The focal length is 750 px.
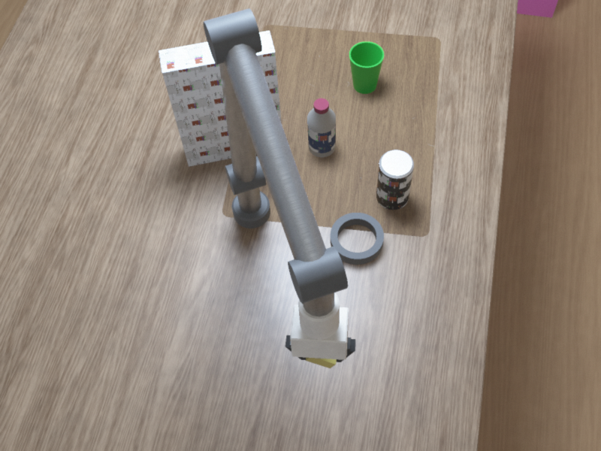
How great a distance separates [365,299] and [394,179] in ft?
0.767

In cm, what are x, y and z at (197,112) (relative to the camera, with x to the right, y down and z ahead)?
(-19.8, -21.8, 145.7)

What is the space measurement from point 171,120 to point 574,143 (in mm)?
1427

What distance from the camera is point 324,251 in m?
0.972

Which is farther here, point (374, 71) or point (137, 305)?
point (374, 71)

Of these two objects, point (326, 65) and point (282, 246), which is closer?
point (282, 246)

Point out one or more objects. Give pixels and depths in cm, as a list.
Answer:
- can (394,180): 142.8 cm
- bottle (321,129): 151.6 cm
- cup (366,74): 161.5 cm

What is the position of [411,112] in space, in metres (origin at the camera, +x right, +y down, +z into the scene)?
(0.242, -0.247, 1.651)

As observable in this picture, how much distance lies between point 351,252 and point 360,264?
0.102 ft

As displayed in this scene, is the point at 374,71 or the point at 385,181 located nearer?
the point at 385,181

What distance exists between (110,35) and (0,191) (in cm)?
47.3

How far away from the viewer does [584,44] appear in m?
2.683

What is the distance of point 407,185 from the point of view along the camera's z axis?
1458 millimetres

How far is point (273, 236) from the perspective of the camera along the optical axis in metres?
1.505

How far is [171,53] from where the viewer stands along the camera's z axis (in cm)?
136.9

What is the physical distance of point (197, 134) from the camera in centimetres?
151.3

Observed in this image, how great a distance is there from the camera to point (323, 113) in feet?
4.901

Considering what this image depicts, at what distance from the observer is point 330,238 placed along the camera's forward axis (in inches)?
57.86
